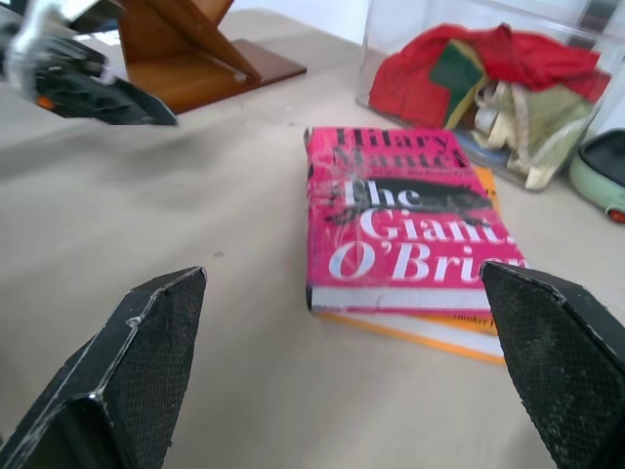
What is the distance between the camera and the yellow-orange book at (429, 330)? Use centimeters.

28.3 centimeters.

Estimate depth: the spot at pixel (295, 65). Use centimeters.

The spot at pixel (295, 65) sits about 62.9 centimeters away.

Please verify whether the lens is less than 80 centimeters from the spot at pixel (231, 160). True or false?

true

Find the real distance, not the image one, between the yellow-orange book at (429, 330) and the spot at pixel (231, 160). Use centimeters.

About 27.7 centimeters, straight-line.

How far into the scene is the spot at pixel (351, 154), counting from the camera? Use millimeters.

Estimated at 378 millimeters.

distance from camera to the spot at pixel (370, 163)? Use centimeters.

36.7 centimeters or so.

